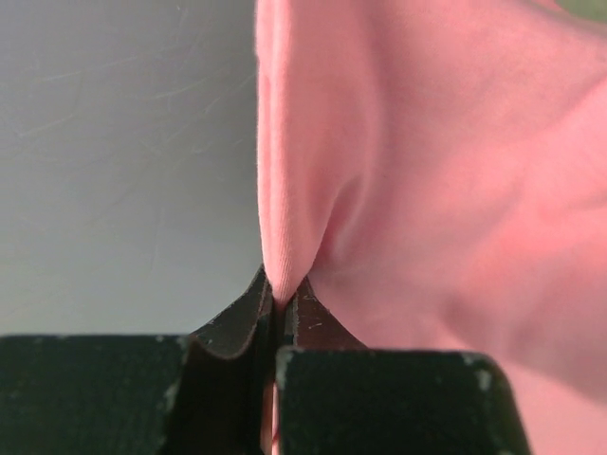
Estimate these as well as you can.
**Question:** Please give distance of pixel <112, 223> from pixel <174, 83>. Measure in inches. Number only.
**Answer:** 4.4

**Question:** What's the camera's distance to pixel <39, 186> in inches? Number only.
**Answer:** 8.6

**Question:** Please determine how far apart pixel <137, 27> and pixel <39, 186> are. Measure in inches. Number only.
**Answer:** 4.4

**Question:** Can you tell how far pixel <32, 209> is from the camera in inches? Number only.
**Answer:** 8.9

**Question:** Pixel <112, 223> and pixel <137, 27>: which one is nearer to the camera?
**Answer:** pixel <137, 27>

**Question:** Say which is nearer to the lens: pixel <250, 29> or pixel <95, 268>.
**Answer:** pixel <250, 29>

